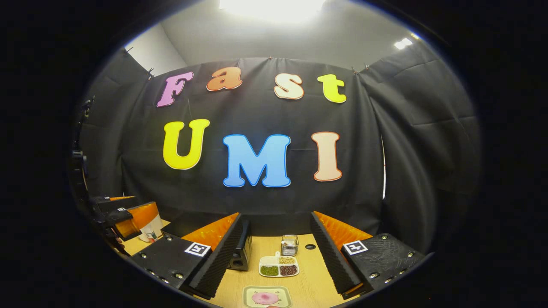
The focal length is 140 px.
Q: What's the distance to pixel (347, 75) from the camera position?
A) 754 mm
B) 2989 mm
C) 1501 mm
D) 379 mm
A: A)
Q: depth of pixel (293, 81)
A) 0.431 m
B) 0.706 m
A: B)
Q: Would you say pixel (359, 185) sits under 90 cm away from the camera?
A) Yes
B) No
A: A)
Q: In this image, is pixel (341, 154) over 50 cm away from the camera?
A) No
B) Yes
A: B)
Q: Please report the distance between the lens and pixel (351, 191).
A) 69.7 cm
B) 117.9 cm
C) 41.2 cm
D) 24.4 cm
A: A)
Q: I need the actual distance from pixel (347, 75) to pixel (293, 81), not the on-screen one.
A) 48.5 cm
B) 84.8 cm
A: A)
